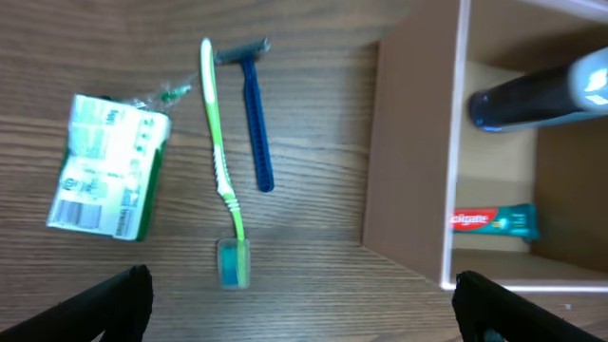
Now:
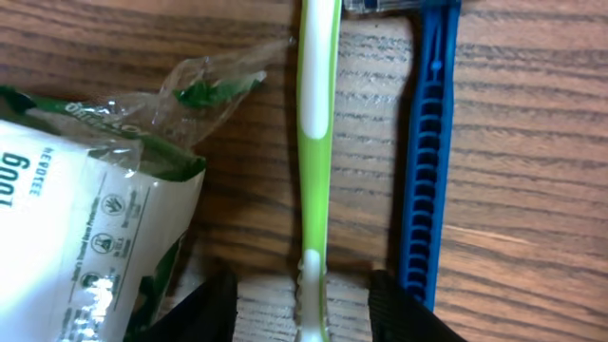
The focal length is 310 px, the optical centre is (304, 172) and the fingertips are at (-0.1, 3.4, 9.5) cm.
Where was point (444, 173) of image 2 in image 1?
[260, 112]
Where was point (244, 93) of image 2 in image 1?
[183, 93]
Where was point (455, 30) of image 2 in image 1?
[253, 65]
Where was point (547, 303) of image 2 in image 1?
[324, 166]
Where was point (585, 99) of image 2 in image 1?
[311, 83]
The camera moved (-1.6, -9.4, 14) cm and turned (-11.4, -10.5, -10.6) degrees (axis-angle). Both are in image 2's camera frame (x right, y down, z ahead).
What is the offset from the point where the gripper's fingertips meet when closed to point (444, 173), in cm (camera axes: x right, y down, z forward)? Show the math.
Same point in image 1: (260, 112)
Lens distortion: small
With the camera's turn undone = (260, 112) rotated by (11.4, 10.5, 10.6) degrees = (334, 43)
Shift in y = 43 - 173 = -130 px
Pixels from centre = 43 - 172 = -129 px
Depth = (focal length × move down - pixels from centre × move ahead) / shift = (310 × (-9.4) - (-129) × 14) / (-130) = (-2914 - (-1806)) / (-130) = -1108 / (-130) = 8.5 cm
Right of the camera = (x - centre x) × depth / focal length = (444 - 304) × 8.5 / 310 = 3.8 cm
Down from the camera = (y - centre y) × depth / focal length = (173 - 172) × 8.5 / 310 = 0.0 cm
Offset = (right, down, depth) - fingertips = (3.8, 0.0, 8.5) - (-0.1, 3.4, 9.5) = (3.9, -3.4, -1.0) cm
Between the fingers? no
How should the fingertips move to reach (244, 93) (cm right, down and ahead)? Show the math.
Same point in image 1: (183, 93)
Lens distortion: small
With the camera's turn undone = (183, 93) rotated by (11.4, 10.5, 10.6) degrees = (260, 12)
Shift in y = 12 - 93 = -81 px
Pixels from centre = 12 - 172 = -160 px
Depth = (focal length × move down - pixels from centre × move ahead) / shift = (310 × (-9.4) - (-160) × 14) / (-81) = (-2914 - (-2240)) / (-81) = -674 / (-81) = 8.3 cm
Right of the camera = (x - centre x) × depth / focal length = (244 - 304) × 8.3 / 310 = -1.6 cm
Down from the camera = (y - centre y) × depth / focal length = (93 - 172) × 8.3 / 310 = -2.1 cm
Offset = (right, down, depth) - fingertips = (-1.6, -2.1, 8.3) - (-0.1, 3.4, 9.5) = (-1.5, -5.5, -1.2) cm
Between the fingers? no
